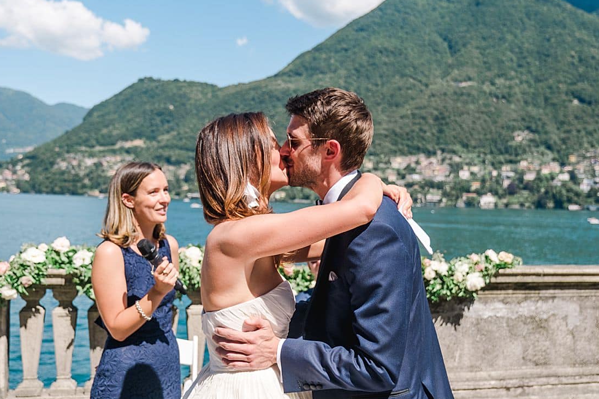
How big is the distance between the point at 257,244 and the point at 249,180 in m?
0.28

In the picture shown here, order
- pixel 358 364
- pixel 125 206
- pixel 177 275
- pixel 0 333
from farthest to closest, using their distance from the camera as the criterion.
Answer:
pixel 0 333 > pixel 125 206 > pixel 177 275 > pixel 358 364

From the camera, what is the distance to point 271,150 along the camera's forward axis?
2.09 meters

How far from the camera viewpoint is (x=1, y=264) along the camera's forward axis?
3619mm

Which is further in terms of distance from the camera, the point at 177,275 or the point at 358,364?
the point at 177,275

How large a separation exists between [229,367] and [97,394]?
1.12 metres

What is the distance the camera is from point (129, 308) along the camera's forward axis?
105 inches

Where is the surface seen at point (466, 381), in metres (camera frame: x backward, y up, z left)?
(-4.19, -1.35, -1.23)

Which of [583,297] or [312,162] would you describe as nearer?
[312,162]

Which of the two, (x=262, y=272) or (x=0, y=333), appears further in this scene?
(x=0, y=333)

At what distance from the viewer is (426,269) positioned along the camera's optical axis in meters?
4.01

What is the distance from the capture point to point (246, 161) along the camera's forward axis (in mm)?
2032

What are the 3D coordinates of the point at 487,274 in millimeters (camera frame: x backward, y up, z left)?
(-4076, -538, -1356)

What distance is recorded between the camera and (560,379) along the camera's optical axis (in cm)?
428

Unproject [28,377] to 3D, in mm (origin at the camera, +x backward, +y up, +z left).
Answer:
(-3828, -1205, 1832)

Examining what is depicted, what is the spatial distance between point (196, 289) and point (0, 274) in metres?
1.27

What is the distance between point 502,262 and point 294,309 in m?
2.44

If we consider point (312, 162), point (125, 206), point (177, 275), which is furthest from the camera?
point (125, 206)

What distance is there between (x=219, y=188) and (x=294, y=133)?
0.34 meters

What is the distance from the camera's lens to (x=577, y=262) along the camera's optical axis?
53.6m

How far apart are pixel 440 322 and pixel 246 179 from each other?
2643 millimetres

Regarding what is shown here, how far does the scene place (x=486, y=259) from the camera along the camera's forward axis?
411 cm

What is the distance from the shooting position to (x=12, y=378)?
1515cm
